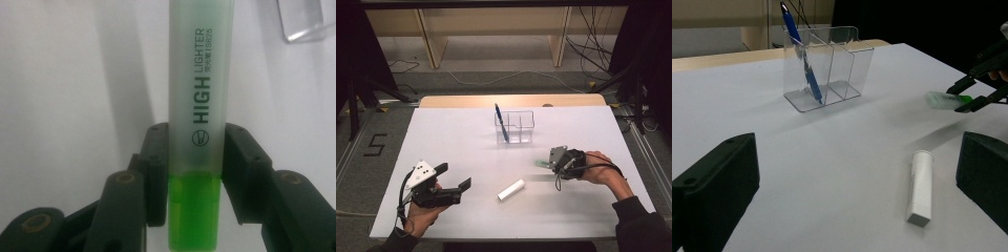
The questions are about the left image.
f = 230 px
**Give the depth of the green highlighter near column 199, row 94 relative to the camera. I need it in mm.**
75 mm

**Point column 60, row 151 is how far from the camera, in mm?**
129 mm

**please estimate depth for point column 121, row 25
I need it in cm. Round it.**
14 cm

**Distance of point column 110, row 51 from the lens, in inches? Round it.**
6 in

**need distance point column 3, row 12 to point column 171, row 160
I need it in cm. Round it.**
12 cm

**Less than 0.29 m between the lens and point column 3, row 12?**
Yes

